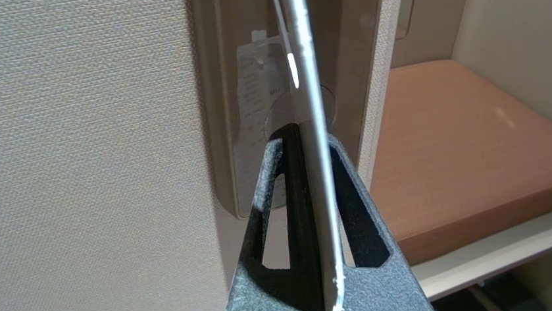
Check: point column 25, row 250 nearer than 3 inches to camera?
No
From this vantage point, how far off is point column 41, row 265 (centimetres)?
20.6 centimetres
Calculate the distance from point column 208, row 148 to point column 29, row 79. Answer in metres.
0.084 metres
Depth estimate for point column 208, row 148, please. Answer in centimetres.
21.1 centimetres
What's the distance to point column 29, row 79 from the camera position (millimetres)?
158 millimetres
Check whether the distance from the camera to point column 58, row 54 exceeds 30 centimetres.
No
